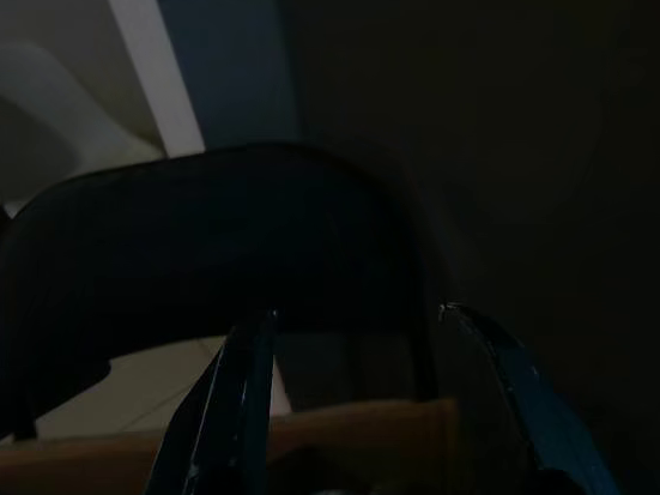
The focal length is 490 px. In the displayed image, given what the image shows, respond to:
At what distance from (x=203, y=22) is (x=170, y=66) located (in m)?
0.060

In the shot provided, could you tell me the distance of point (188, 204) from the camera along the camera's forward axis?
459 millimetres

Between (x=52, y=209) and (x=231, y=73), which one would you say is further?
(x=231, y=73)

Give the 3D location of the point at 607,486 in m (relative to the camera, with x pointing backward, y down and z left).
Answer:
(-0.065, 0.032, -0.037)

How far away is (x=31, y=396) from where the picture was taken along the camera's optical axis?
49.1cm

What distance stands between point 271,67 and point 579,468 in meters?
0.569

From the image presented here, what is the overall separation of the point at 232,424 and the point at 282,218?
15.47 inches

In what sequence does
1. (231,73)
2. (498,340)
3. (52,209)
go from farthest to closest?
(231,73) → (52,209) → (498,340)

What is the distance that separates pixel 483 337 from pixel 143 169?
0.436m

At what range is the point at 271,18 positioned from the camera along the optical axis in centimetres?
54.9

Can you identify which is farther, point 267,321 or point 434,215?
point 434,215

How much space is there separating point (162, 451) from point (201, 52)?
528 millimetres

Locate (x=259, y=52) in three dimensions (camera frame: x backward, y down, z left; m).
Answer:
(-0.558, -0.222, 0.081)

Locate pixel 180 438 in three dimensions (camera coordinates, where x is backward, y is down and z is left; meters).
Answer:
(-0.072, 0.028, 0.022)

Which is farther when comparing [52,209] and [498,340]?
[52,209]

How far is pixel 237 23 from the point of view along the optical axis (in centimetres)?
53.5

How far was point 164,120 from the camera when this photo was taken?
64.9 cm

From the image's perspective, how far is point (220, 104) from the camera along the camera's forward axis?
1.839ft

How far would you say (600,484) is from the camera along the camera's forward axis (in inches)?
2.55

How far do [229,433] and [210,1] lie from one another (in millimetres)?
537

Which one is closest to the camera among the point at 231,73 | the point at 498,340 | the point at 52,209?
the point at 498,340

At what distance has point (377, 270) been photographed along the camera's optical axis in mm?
460

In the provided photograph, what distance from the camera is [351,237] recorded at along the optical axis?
18.05 inches
